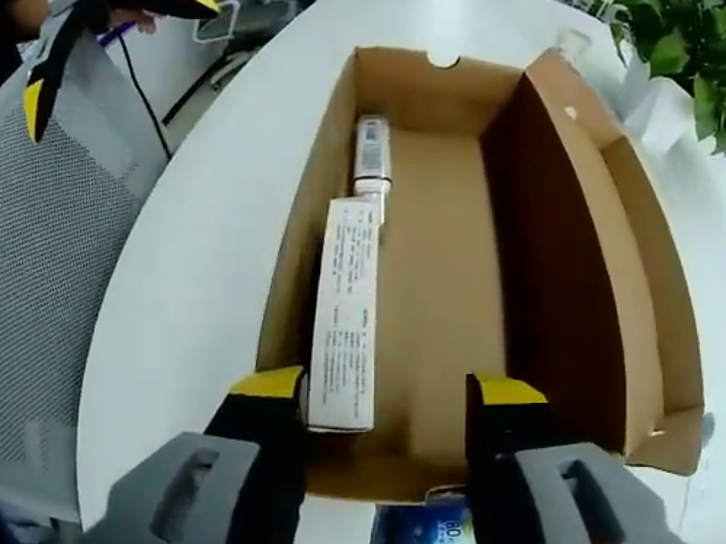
To grasp the box at [346, 300], the gripper must open about 27 millimetres.
